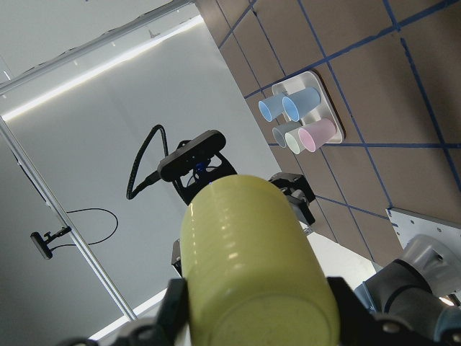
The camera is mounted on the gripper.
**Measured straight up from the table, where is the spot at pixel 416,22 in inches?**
Its height is 0.0 inches.

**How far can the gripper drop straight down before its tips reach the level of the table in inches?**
The drop is 18.2 inches.

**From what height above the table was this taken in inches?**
The camera is at 18.5 inches.

